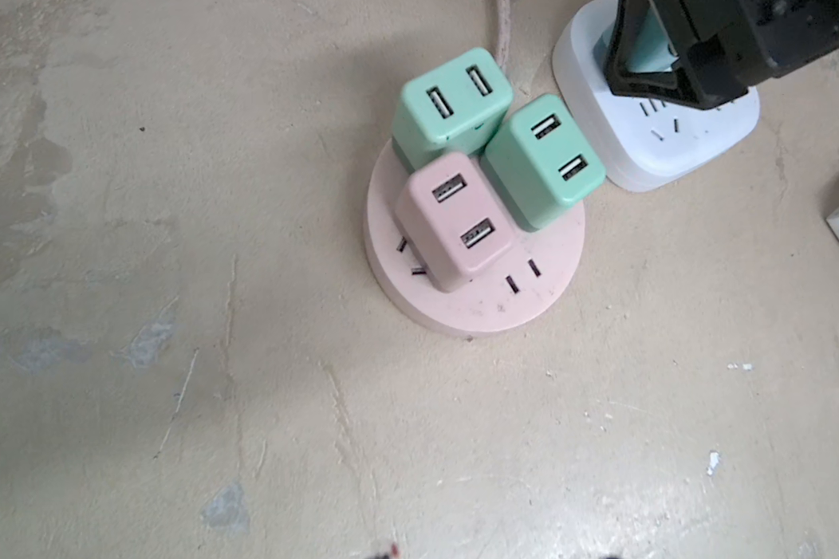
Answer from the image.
> Would a small move of the gripper to the camera's right take it farther from the white power strip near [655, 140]?
No.
> If the robot was trying to centre the white power strip, did its aim overshoot to the right?
No.
